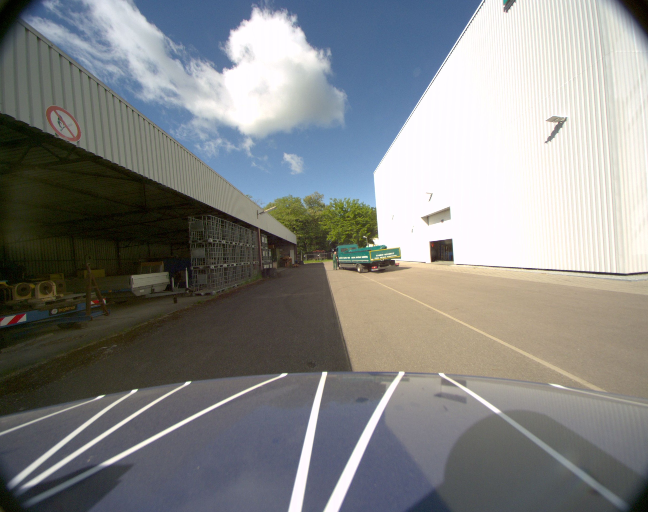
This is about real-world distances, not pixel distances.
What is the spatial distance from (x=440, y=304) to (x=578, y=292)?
156 inches

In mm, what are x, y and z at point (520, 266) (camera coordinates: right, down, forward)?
(9504, 388, 11081)

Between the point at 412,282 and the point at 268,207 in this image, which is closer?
the point at 412,282

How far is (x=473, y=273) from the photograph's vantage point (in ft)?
40.9

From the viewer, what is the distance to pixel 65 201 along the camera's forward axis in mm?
10810

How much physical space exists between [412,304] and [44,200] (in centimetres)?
1624

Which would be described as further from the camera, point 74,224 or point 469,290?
point 74,224

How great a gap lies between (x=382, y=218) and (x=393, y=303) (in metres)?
29.6

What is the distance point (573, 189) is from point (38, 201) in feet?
73.5

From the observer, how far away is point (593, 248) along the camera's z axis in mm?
8053

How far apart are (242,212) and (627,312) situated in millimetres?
15108

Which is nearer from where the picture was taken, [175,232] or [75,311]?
[75,311]

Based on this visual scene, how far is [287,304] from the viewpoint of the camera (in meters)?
8.05

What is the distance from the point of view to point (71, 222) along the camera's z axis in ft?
46.0

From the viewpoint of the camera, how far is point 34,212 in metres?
11.5

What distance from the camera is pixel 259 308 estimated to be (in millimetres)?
7680

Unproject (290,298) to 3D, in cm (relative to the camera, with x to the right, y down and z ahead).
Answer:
(-140, 161, 922)

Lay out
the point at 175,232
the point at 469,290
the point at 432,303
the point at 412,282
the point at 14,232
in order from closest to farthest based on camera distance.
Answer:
the point at 432,303, the point at 469,290, the point at 412,282, the point at 14,232, the point at 175,232

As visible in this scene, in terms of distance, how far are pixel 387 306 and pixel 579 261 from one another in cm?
783

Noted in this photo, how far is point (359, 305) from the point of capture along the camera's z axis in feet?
24.5

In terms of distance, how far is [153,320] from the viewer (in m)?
6.57

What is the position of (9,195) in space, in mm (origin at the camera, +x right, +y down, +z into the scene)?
(-12915, -2560, 9298)

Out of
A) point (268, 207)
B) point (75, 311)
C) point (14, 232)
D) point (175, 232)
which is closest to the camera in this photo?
point (75, 311)
